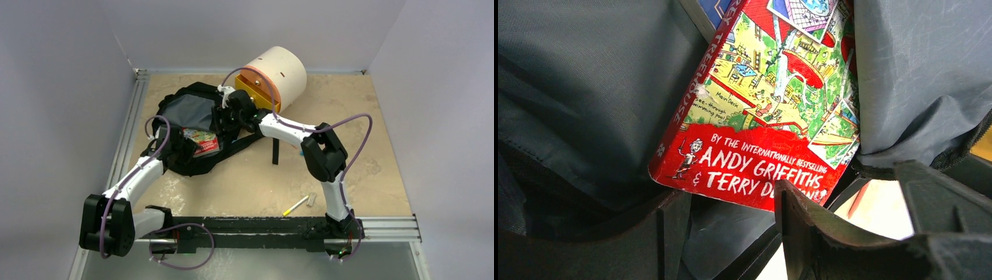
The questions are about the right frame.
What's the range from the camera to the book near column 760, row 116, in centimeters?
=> ~13.3 centimeters.
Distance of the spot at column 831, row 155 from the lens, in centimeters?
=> ~17.6 centimeters.
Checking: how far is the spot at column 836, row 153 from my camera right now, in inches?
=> ~7.0 inches.
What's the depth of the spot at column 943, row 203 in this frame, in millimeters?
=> ~136 millimeters.
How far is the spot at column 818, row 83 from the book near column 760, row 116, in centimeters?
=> ~4.1 centimeters.
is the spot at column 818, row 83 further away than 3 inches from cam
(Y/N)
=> Y.
